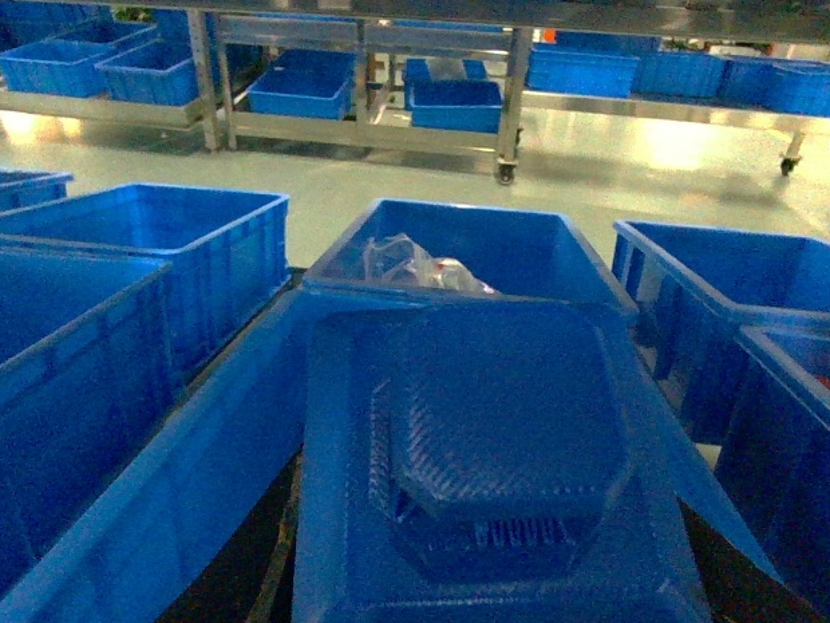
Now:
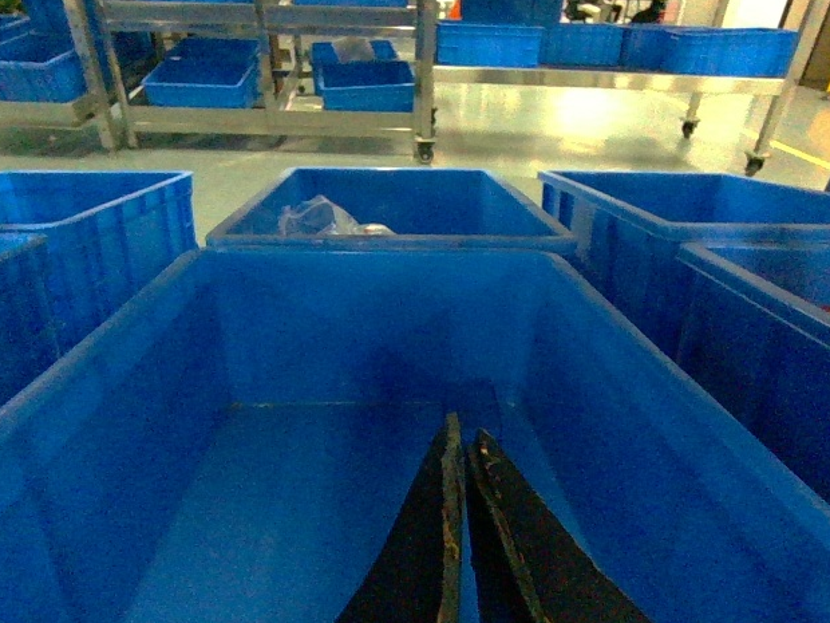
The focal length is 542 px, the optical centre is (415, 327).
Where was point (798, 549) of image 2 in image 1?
out of view
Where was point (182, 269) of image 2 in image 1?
[282, 311]
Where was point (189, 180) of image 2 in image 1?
[286, 203]
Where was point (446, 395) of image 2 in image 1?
hidden
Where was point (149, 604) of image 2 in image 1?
hidden
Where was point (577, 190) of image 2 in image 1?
[648, 249]
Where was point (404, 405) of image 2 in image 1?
hidden
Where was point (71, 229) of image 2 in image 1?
[190, 255]
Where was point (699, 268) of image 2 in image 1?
[754, 355]
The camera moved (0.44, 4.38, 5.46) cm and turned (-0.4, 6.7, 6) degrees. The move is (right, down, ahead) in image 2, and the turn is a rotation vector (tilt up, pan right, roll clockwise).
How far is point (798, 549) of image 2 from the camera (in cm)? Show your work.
Same point in image 1: out of view, so can't triangulate
Estimated depth ~ 18.8 cm
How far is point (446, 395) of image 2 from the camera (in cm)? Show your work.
Same point in image 1: hidden, so can't triangulate
Estimated depth ~ 52.6 cm
